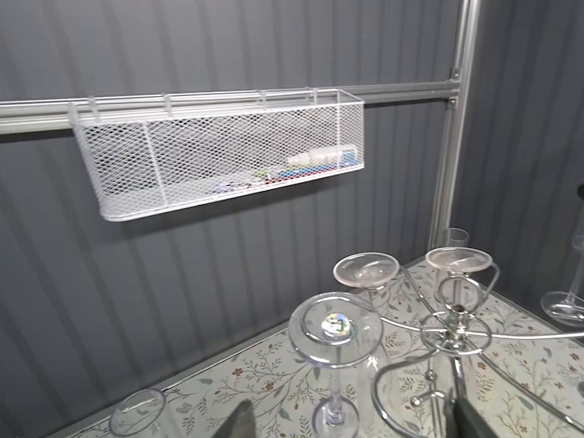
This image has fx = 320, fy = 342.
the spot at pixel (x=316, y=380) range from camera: 59 centimetres
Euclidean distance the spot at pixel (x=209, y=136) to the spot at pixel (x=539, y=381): 68 centimetres
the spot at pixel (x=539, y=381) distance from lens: 50 centimetres
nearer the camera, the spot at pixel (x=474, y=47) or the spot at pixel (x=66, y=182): the spot at pixel (x=66, y=182)
